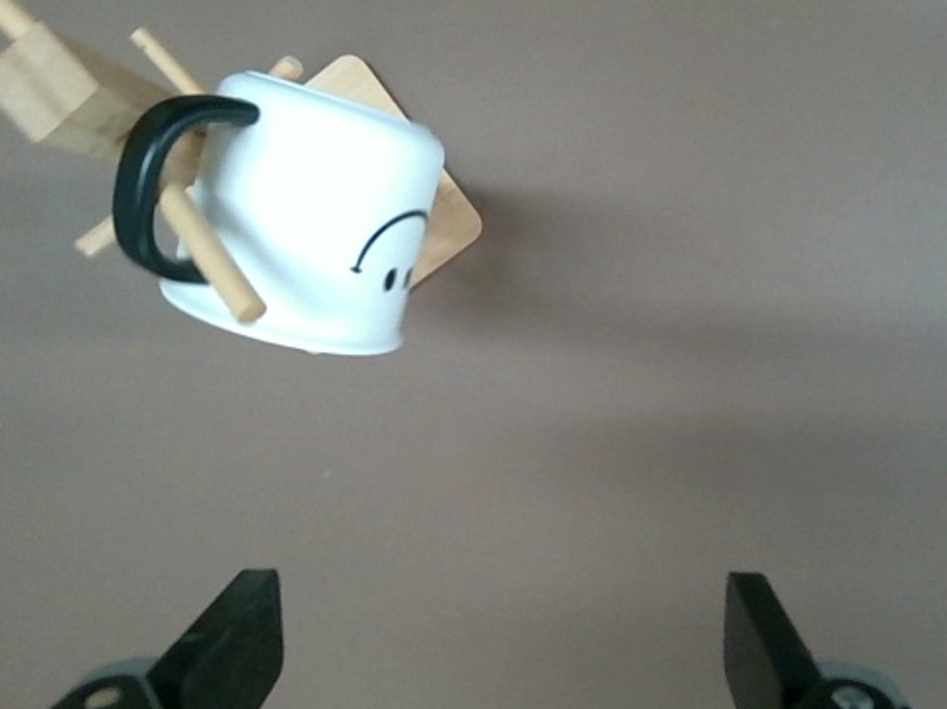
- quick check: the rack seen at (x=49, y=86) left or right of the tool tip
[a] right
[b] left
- [b] left
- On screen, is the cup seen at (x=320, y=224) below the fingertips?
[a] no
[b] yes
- [a] no
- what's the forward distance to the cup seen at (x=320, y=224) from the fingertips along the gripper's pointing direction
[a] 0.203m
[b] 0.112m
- [b] 0.112m
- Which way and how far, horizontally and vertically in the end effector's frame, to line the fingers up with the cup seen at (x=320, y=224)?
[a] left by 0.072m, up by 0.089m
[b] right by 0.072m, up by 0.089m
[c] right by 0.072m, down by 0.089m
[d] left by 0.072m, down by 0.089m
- [a] left by 0.072m, up by 0.089m
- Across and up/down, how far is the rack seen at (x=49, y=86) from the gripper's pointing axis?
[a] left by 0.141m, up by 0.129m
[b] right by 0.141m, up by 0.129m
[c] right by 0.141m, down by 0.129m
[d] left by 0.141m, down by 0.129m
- [a] left by 0.141m, up by 0.129m
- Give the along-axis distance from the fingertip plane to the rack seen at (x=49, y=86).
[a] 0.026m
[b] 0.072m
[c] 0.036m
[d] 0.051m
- [b] 0.072m
